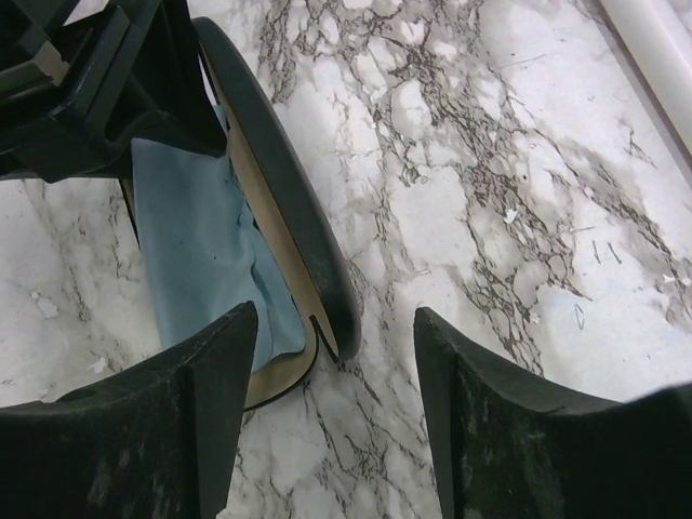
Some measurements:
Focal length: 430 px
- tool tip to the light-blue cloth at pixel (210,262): 8.6 centimeters
